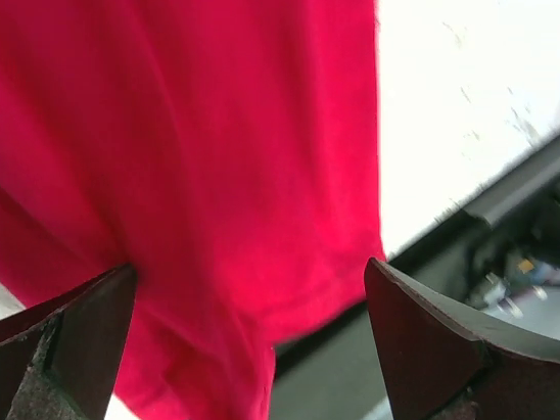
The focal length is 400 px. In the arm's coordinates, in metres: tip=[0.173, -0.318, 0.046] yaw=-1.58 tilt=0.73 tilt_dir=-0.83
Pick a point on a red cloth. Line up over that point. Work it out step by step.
Red cloth: at (177, 126)
Spot straight below the gripper: (211, 244)
Offset right in the picture ≈ -0.010 m
Offset up in the picture ≈ 0.051 m
Picture right, in the arm's axes = (cos(yaw), sin(yaw)) = (cos(-1.58), sin(-1.58)) = (-0.009, -1.000)
Picture up, in the arm's axes = (-sin(yaw), cos(yaw)) = (1.000, -0.009)
Move = offset right * picture right + offset up * picture up = -0.010 * (-0.009, -1.000) + 0.051 * (1.000, -0.009) = (0.051, 0.010) m
Goal = tip + move = (0.173, -0.318) + (0.051, 0.010) = (0.224, -0.308) m
Distance to move = sqrt(0.051^2 + 0.010^2) = 0.052 m
Already lined up (within 0.02 m)? 0.052 >= 0.02, so no
